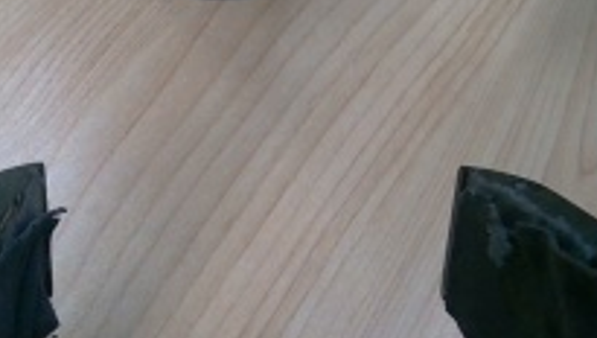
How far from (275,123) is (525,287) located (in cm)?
10.3

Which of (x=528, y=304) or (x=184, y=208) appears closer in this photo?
(x=528, y=304)

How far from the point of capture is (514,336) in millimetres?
94

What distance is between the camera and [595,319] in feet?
0.257

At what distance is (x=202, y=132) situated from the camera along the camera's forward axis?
17.2 cm

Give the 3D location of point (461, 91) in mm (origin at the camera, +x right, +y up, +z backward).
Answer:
(51, 24, -215)

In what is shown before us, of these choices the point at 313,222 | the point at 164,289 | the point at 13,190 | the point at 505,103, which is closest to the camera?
the point at 13,190

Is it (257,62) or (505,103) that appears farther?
(505,103)

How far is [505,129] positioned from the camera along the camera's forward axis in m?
0.216

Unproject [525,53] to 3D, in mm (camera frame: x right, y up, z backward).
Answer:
(76, 39, -234)

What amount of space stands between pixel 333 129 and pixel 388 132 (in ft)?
0.059

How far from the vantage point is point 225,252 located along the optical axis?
161 mm

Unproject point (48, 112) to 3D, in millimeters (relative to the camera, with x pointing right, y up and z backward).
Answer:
(-65, 15, -157)

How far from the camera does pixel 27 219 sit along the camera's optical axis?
0.085m

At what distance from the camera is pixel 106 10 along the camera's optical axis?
0.176 metres

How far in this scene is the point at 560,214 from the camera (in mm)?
91

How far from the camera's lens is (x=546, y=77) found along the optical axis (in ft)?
0.766

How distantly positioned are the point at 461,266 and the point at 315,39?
0.111 meters

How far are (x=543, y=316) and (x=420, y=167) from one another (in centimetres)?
11.0

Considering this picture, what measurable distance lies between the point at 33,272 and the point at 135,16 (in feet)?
0.364

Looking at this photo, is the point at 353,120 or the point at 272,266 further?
the point at 353,120

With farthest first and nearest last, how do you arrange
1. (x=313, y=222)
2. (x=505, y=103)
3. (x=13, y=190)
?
(x=505, y=103) > (x=313, y=222) > (x=13, y=190)
